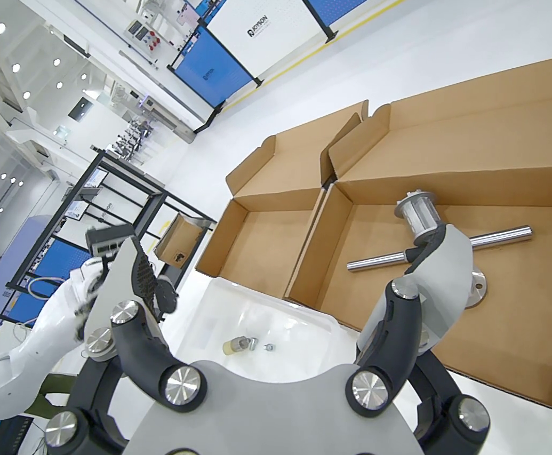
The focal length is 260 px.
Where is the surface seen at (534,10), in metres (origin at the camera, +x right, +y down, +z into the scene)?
(1.380, -1.161, 1.087)

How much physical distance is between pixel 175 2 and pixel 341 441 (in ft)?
19.124

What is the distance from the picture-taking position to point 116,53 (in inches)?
113.79

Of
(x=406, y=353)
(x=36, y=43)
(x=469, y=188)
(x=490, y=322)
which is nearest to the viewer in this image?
(x=406, y=353)

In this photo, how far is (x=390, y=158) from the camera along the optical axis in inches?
16.16

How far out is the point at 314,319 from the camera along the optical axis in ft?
1.131

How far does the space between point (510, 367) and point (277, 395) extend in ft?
0.979

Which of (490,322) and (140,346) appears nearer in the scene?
(140,346)

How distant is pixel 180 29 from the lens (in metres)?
4.202

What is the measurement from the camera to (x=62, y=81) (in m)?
4.437

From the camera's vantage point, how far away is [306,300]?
0.411 meters

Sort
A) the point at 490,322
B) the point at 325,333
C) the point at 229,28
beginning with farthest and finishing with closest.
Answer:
the point at 229,28
the point at 325,333
the point at 490,322

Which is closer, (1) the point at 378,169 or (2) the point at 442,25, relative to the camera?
(1) the point at 378,169

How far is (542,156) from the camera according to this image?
0.238 metres

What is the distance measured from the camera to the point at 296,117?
92.01 inches

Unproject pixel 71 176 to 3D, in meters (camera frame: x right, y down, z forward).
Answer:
(-3.481, -0.866, 4.482)

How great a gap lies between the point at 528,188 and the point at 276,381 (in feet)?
1.430

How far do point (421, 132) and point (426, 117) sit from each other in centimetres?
4.8

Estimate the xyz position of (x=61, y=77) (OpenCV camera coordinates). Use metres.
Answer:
(-3.784, -2.626, 4.419)

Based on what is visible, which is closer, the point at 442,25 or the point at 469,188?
the point at 469,188

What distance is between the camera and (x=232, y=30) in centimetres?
310.1

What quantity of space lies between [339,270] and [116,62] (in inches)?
150.01

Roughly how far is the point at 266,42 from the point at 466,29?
8.014 ft
